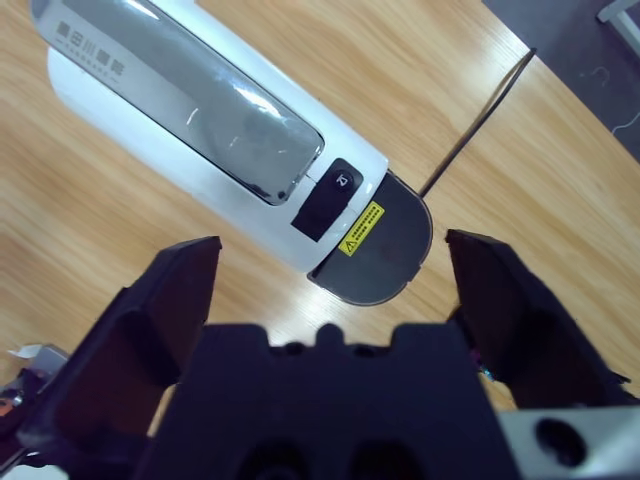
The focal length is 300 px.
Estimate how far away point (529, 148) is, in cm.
41.8
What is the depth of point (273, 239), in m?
0.184
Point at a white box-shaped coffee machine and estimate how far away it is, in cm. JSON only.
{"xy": [199, 129], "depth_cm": 16.2}
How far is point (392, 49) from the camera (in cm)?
38.6
